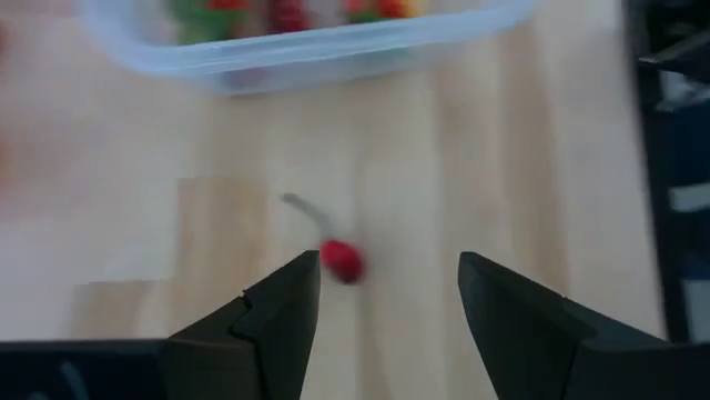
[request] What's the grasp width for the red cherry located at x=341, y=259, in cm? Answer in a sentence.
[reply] The red cherry located at x=341, y=259 measures 1.5 centimetres across.
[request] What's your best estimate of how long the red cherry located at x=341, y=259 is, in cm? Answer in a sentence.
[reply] Physically, the red cherry located at x=341, y=259 is about 2.5 centimetres in length.
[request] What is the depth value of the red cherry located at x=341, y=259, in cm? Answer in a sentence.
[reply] The camera's distance to the red cherry located at x=341, y=259 comes out to 16.8 centimetres.
